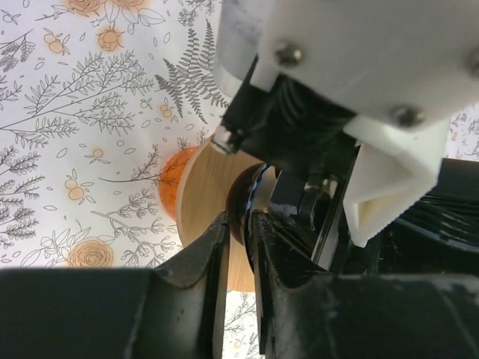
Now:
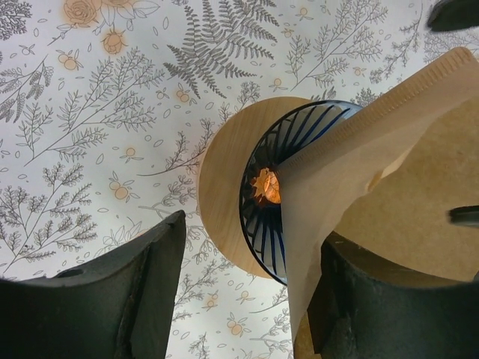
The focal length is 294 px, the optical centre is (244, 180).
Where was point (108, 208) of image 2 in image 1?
[57, 207]
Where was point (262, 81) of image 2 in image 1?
hidden
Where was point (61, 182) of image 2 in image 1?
[9, 168]
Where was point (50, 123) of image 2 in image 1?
[14, 101]
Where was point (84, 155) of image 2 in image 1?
[45, 144]
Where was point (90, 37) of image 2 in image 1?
[86, 26]
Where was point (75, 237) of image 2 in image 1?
[7, 232]
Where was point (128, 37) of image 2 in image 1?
[126, 39]
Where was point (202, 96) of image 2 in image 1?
[185, 116]
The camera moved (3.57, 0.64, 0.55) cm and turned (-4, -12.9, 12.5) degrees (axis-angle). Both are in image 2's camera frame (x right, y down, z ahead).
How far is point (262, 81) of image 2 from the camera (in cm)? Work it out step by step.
Same point in image 1: hidden, so can't triangulate
Estimated depth ≈ 32.7 cm
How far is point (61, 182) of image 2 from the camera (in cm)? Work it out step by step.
Same point in image 1: (9, 168)
Lens distortion: small
Corrected for the turn = (9, 168) rotated by (4, 12.9, -12.5) degrees = (102, 188)
Parallax in x = 102 − 61 = 41 px
Pixels from centre = 102 − 244 = -142 px
Depth = (focal length × move right − pixels from centre × move ahead) ÷ parallax = (294 × 3.57 − (-142) × 0.55) ÷ 41 = (1049.58 − (-78.1)) ÷ 41 = 1127.68 ÷ 41 = 27.5 cm
